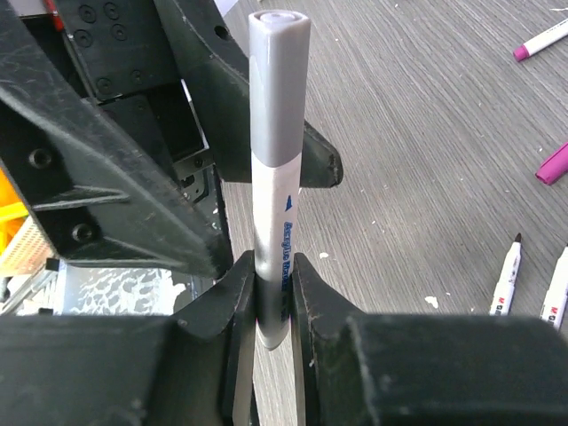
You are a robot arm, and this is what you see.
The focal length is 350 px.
(1) Let me know the depth of the grey cap located at (279, 33). Use m. Digits only.
Solution: 0.063
(2) Quick one: lateral offset from the jaws to the grey cap located at (279, 33) (m)? Digits only. Use signs: + is left.
Solution: -0.002
(3) Tell me whether the pink cap located at (555, 166) is left or right of the end effector.
Solution: right
